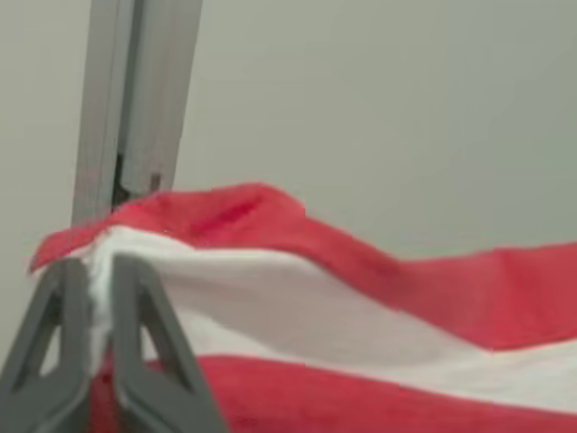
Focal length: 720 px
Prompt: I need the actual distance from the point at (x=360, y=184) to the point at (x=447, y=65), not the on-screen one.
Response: 115 mm

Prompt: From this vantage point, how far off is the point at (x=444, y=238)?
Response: 698 mm or so.

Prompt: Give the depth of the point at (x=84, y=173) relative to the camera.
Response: I'd estimate 503 mm.

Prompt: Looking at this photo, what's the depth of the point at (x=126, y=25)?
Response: I'd estimate 475 mm.

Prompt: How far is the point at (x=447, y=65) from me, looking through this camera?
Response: Approximately 618 mm.

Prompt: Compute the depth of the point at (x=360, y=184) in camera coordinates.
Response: Roughly 625 mm.

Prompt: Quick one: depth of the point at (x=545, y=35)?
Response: 659 mm.

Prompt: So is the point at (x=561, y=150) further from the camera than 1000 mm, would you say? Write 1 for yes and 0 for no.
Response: 0

